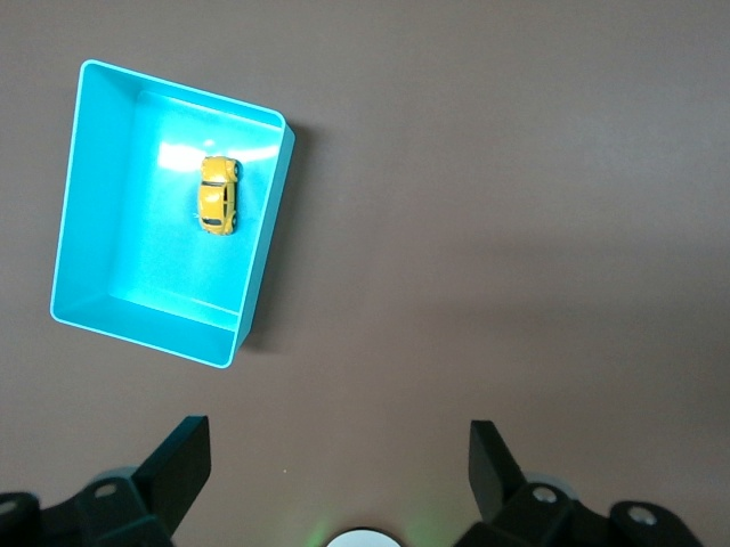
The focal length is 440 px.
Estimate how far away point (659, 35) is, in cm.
54.6
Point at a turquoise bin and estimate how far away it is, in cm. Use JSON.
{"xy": [86, 215], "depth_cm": 56.7}
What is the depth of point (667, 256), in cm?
59.9
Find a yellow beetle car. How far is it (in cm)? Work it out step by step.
Position in the image: (216, 196)
Edges: (215, 234), (219, 156)
Span in pixels = √((219 - 215)² + (234 - 156)²) = 78 px
Real span ≈ 10.3 cm
Distance = focal length × real span / span in pixels = 440 × 10.3 / 78 = 58.1 cm
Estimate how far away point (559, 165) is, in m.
0.583
